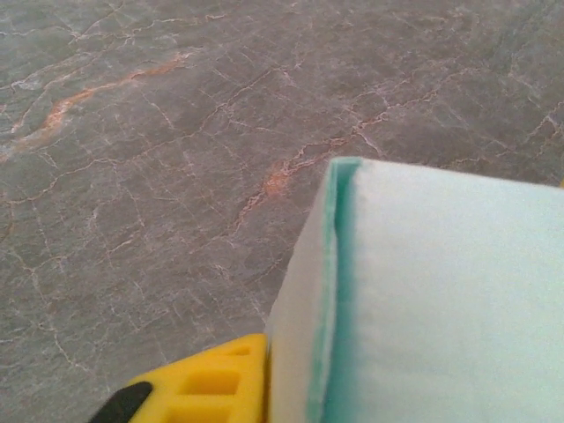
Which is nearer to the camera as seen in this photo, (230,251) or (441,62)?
(230,251)

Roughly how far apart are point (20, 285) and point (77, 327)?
0.028 metres

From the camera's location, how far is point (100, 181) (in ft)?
0.505

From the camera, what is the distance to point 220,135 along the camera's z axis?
179mm

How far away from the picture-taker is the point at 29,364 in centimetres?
11.4

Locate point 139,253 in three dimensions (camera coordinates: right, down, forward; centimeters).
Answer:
(-5.6, 1.7, 14.0)

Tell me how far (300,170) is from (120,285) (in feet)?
0.316

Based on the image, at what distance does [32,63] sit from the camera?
0.612 ft

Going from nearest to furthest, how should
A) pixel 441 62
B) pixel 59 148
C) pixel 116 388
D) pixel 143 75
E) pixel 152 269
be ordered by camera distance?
pixel 116 388 < pixel 152 269 < pixel 59 148 < pixel 143 75 < pixel 441 62

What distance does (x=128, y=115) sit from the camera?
0.177 metres

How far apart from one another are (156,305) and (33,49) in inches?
6.59

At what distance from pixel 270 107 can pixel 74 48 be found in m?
0.118

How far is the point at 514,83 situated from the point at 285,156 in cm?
18.9

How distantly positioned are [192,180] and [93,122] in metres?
0.060

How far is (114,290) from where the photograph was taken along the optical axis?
13.0 cm

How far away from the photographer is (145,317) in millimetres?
127

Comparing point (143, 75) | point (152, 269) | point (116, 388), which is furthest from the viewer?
point (143, 75)

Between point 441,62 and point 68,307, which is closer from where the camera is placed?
point 68,307

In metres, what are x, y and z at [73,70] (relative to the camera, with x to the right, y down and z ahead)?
(-0.112, -0.077, 0.188)

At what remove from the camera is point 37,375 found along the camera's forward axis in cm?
11.3

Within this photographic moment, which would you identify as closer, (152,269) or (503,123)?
(152,269)

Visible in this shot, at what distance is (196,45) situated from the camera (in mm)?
215

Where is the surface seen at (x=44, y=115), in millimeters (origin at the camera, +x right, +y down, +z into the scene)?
(-115, -48, 169)
